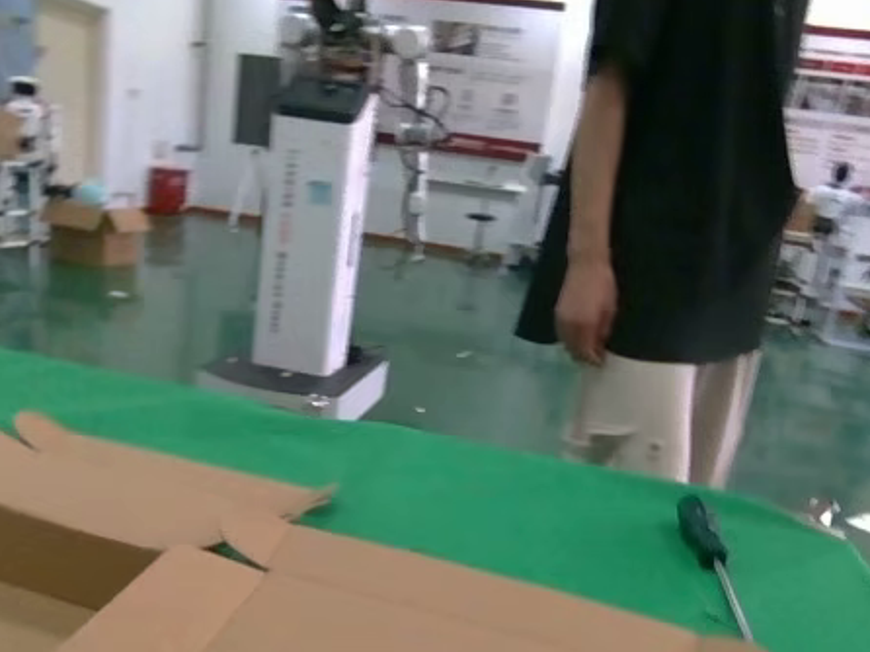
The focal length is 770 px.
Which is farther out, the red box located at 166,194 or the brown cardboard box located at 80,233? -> the red box
